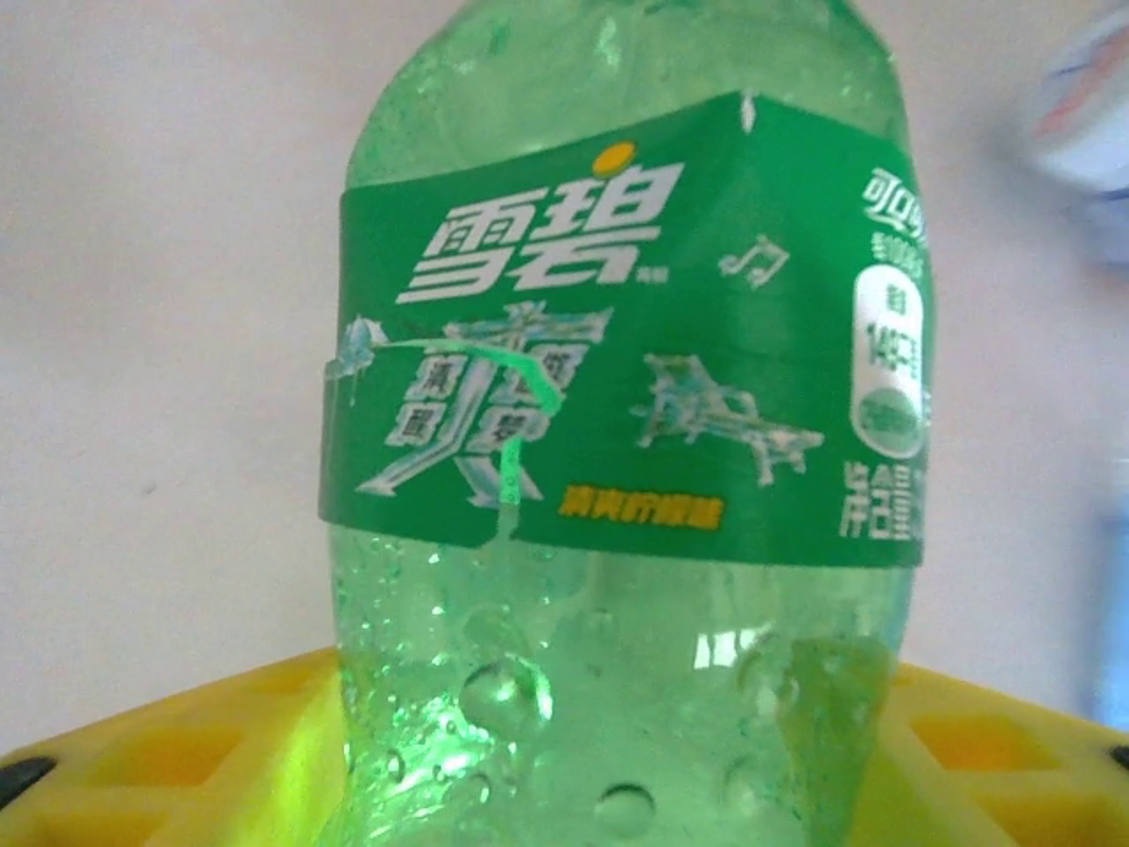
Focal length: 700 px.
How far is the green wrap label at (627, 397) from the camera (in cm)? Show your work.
Physical span: about 3.7 cm
Edges: (619, 551), (642, 125)
Span in the image = sqrt((642 - 619)^2 + (551 - 125)^2) = 427 px
Distance from the camera = focal length * physical span / span in the image = 700 * 3.7 / 427 = 6.1 cm
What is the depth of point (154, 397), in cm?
12.0
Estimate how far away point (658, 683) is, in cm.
6.2
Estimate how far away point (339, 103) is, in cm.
13.1
